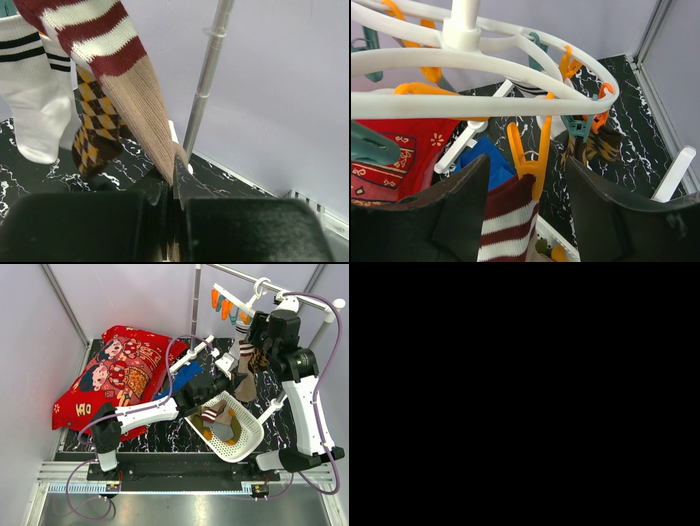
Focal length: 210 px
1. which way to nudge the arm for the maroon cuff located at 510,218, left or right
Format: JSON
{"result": "left"}
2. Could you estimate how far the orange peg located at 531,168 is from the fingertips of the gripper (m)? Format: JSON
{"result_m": 0.014}
